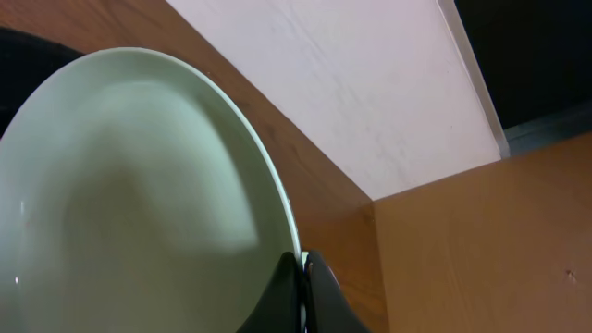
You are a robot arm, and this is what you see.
With respect to the gripper tips, the lateral displacement of the plate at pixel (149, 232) is 6.9 centimetres left.
The axial distance from the jaws to the plate is 4.4 centimetres.
